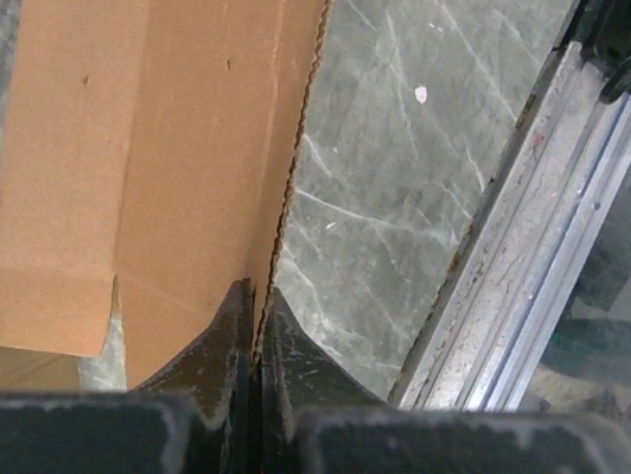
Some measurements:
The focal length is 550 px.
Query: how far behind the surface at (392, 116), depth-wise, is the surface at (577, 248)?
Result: 6.1 centimeters
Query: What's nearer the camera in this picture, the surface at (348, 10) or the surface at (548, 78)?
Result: The surface at (348, 10)
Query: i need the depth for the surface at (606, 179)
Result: 41.0 centimeters
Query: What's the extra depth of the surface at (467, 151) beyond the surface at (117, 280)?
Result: 9.3 centimeters
